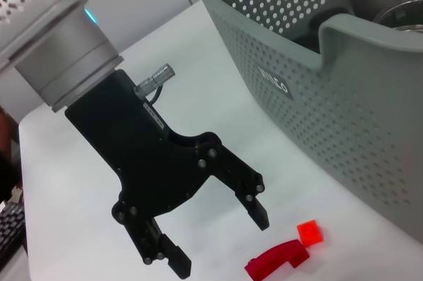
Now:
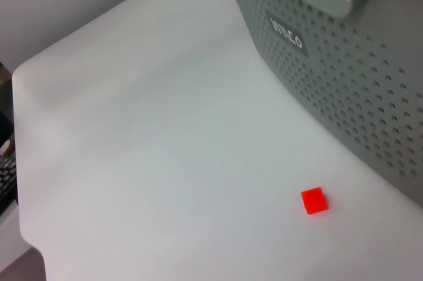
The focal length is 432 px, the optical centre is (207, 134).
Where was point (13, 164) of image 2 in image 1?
[20, 210]
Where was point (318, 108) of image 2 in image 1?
[307, 146]
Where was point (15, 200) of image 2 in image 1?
[22, 247]
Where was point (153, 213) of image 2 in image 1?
hidden
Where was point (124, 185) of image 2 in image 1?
hidden
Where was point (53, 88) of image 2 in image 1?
[58, 136]
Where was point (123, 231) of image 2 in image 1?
[130, 271]
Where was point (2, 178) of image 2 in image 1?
[9, 225]
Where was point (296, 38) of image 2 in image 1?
[281, 84]
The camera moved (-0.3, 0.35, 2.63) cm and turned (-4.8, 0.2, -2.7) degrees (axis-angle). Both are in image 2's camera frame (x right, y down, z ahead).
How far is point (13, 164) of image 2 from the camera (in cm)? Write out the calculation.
Same point in image 1: (20, 210)
Lens distortion: small
Corrected for the turn = (20, 210) rotated by (4.8, -0.2, 2.7) degrees = (18, 164)
Parallax in x = 18 − 13 = 5 px, too small to triangulate
Estimated depth ≈ 86.1 cm
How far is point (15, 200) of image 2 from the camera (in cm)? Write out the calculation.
Same point in image 1: (22, 247)
Lens distortion: small
Corrected for the turn = (22, 247) rotated by (4.8, -0.2, 2.7) degrees = (19, 201)
Parallax in x = 19 − 15 = 4 px, too small to triangulate
Estimated depth ≈ 81.9 cm
